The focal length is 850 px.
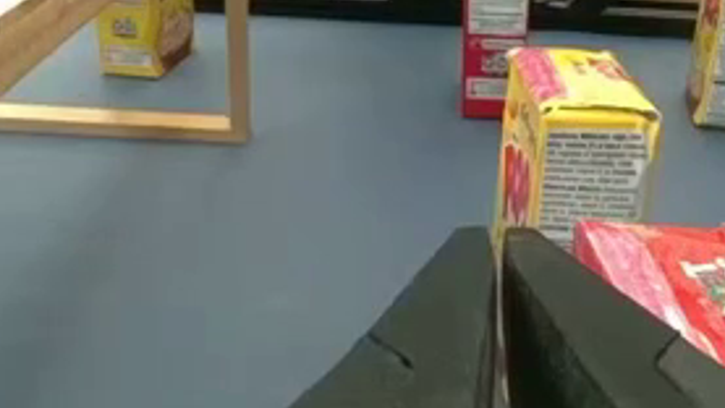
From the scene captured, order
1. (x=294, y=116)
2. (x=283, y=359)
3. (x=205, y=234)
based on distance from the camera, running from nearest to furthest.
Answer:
(x=283, y=359), (x=205, y=234), (x=294, y=116)

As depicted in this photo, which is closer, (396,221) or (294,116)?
(396,221)

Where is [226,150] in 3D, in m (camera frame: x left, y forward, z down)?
(0.081, 0.516, -0.033)

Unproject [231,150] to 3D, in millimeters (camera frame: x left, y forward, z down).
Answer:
(78, 516, -33)

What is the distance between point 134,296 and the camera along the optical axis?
1.280ft

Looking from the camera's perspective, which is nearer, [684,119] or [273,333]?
[273,333]

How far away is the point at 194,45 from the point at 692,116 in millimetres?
379

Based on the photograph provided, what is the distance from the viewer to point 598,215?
0.938ft

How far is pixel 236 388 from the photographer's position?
1.117ft

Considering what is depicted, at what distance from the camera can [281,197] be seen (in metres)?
0.470

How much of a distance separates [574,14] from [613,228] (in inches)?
21.96

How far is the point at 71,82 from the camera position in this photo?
1.965ft

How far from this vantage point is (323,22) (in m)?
0.729

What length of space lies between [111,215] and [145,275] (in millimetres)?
61

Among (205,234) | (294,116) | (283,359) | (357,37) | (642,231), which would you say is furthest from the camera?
(357,37)

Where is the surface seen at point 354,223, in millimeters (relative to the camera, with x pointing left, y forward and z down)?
(3, 446, 9)

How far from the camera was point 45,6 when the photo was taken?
221mm

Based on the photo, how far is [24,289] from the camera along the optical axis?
0.393 meters

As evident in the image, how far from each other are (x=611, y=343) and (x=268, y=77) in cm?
56.2

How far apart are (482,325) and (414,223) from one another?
1.213 ft

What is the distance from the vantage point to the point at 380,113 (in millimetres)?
567

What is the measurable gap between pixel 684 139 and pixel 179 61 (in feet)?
1.199

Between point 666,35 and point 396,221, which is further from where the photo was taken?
point 666,35
